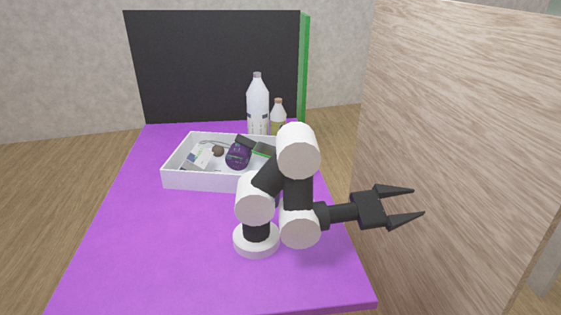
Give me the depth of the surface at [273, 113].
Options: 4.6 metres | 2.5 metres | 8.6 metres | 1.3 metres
1.3 metres
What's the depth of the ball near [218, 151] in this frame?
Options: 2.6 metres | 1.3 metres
1.3 metres
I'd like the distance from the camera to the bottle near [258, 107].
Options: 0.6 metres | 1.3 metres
1.3 metres
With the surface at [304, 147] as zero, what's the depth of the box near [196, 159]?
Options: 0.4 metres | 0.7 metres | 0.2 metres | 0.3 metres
0.4 metres
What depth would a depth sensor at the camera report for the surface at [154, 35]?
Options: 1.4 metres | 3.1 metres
1.4 metres
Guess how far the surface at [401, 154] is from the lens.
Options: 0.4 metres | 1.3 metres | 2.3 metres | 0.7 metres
1.3 metres
